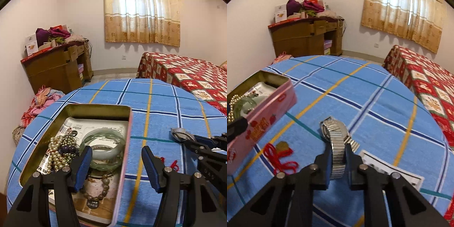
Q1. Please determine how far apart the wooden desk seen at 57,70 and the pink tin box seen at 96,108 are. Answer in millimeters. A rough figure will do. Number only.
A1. 1012

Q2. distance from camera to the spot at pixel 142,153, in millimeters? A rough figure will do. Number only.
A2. 108

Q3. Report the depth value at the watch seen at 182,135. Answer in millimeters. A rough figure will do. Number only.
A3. 164

